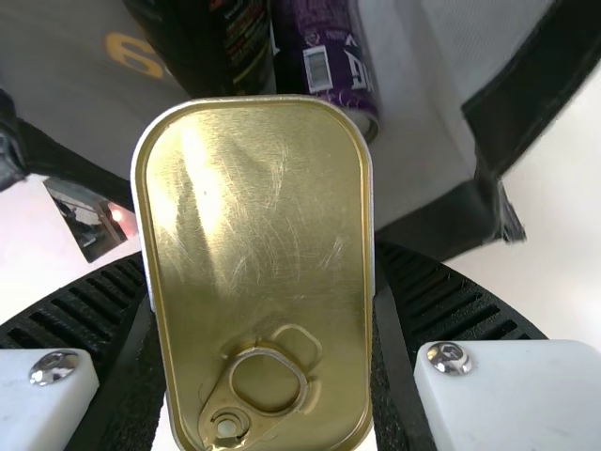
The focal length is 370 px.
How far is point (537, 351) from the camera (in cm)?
6.3
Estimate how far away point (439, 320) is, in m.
0.078
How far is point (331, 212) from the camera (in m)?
0.088
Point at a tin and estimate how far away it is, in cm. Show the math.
Pixel: (254, 178)
Endpoints: (147, 277), (373, 272)
Size in the image = sqrt((373 - 147)^2 + (277 - 272)^2) = 226 px
True size: about 5.3 cm
Distance from the camera = focal length * true size / size in the image = 370 * 5.3 / 226 = 8.7 cm
